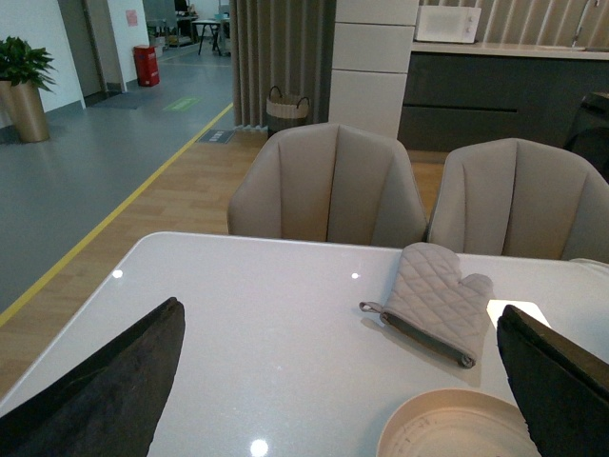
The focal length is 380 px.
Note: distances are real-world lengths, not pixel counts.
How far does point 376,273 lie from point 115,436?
2.125 feet

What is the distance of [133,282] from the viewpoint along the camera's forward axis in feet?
2.178

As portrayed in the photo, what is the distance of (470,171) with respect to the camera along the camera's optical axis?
0.863 meters

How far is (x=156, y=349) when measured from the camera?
8.3 cm

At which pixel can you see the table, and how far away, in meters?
[257,333], 0.561 meters

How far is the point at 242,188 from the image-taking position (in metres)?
0.869

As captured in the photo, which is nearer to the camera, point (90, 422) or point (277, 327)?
point (90, 422)

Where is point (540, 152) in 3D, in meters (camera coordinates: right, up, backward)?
(0.545, 0.186, -0.866)

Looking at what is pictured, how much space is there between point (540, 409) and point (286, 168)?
0.821 meters

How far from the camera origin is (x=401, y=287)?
2.014ft

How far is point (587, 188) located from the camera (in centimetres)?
85.2

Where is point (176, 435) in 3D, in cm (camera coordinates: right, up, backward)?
(-14.3, -22.6, -42.2)

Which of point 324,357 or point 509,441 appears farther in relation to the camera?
point 324,357

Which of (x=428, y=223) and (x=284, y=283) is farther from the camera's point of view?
(x=428, y=223)

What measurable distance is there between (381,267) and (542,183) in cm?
46.9

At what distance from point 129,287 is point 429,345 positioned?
496 mm

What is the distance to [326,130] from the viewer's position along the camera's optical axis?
87.1 centimetres

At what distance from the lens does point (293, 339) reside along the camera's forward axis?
55.2cm
